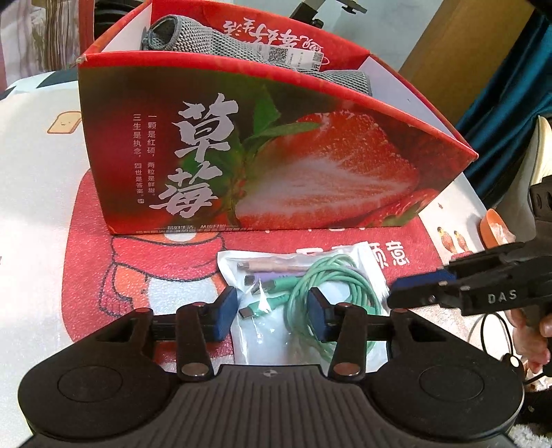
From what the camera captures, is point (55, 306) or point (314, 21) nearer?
point (55, 306)

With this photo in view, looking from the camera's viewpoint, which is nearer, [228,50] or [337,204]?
[337,204]

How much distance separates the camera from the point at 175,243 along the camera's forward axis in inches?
7.02

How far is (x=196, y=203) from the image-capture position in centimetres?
15.7

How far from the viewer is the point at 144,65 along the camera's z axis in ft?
0.246

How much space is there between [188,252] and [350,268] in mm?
126

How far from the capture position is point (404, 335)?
7.3cm

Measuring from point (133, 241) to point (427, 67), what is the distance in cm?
79.3

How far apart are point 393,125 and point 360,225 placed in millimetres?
127

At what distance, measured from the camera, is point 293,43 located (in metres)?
0.263

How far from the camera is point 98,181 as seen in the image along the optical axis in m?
0.117

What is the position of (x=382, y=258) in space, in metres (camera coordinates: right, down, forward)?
(0.112, 0.026, 0.242)

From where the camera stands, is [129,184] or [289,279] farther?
[289,279]

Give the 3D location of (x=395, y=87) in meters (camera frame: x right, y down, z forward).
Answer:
(0.159, -0.186, 0.263)

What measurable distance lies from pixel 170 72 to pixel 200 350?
101mm

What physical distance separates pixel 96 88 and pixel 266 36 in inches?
10.28

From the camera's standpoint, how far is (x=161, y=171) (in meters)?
0.126

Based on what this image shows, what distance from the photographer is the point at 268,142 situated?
129mm

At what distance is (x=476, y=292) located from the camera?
12.6 cm

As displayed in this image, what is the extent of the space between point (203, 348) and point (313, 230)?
172mm

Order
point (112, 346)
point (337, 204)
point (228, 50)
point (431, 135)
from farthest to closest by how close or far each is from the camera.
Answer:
point (228, 50), point (337, 204), point (431, 135), point (112, 346)

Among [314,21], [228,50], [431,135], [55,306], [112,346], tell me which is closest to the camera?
[112,346]

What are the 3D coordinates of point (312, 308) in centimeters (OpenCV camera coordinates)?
(2.2, 4.2, 13.7)
